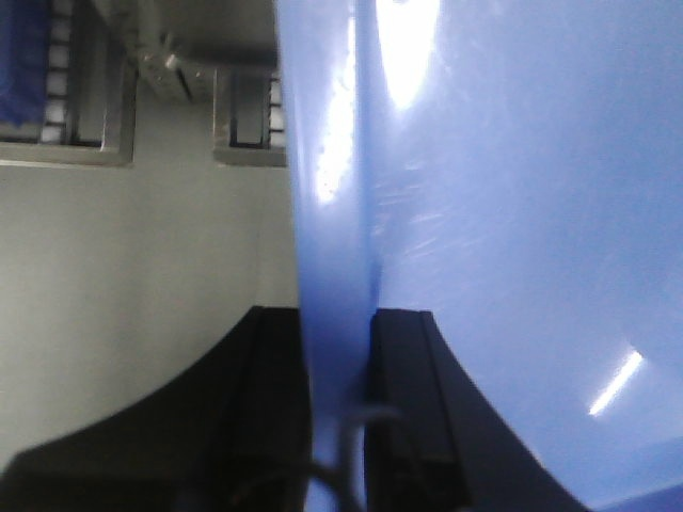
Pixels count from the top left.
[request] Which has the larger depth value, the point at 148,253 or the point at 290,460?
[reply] point at 148,253
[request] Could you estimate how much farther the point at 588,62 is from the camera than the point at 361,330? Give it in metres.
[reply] 0.054
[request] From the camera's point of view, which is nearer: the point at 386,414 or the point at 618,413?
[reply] point at 386,414
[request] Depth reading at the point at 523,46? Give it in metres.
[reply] 0.152
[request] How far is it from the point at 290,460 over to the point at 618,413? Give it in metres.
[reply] 0.165
